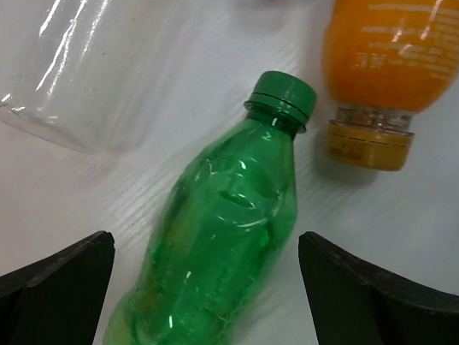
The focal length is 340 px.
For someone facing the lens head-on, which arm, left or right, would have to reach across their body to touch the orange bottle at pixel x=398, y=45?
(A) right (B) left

(A) right

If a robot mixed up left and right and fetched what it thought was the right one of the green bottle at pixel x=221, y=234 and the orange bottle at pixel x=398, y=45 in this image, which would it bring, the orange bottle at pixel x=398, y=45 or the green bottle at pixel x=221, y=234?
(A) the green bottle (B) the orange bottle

(A) the green bottle

